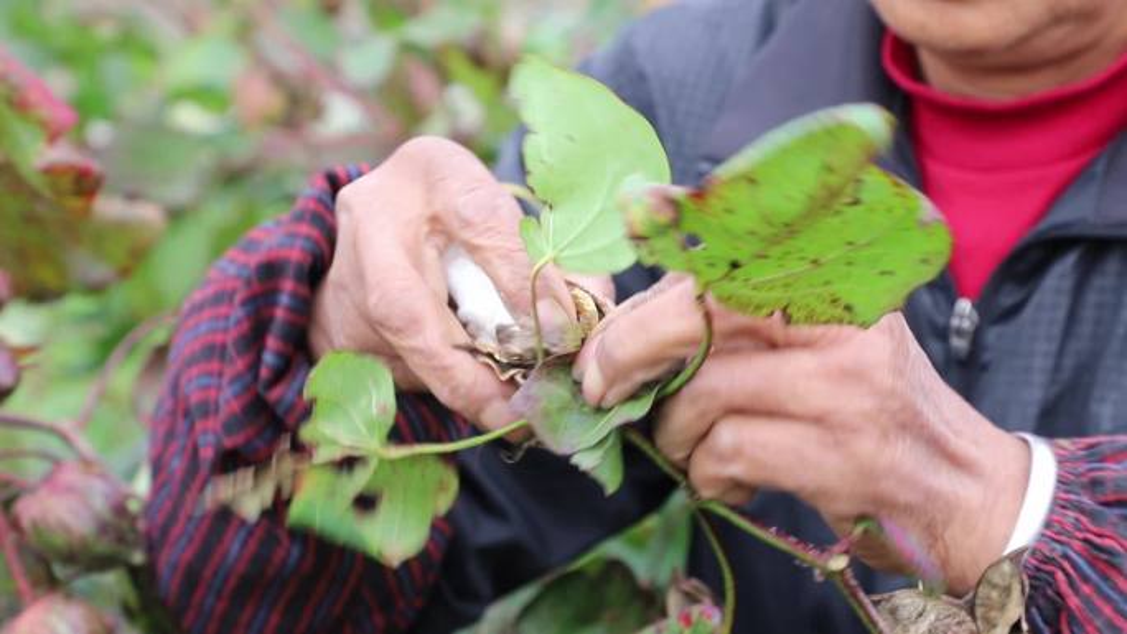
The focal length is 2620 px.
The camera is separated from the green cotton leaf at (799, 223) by 0.80 meters.
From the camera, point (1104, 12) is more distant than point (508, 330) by 0.23 meters.
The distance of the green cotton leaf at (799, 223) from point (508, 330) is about 0.16 meters.
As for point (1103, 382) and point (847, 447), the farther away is point (1103, 382).
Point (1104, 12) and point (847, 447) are 0.34 meters apart.
